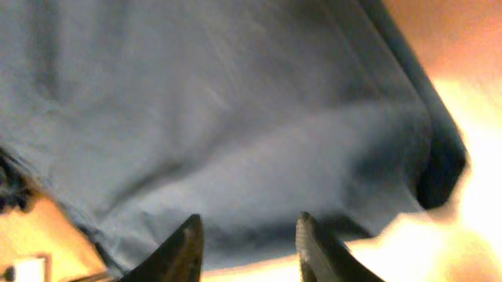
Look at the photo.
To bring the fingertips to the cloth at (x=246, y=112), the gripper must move 0.1 inches left, 0.7 inches up and 3.5 inches forward.
